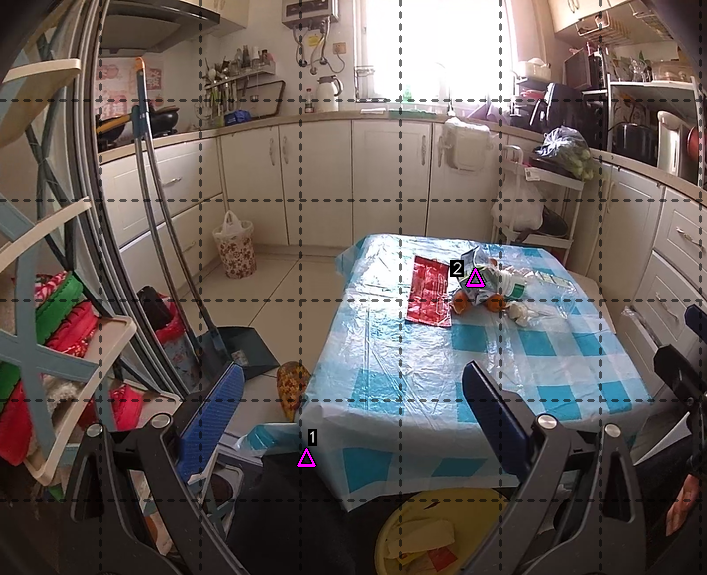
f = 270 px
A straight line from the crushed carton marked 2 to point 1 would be 323 mm long.
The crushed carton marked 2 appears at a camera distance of 354 mm.
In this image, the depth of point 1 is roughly 272 mm.
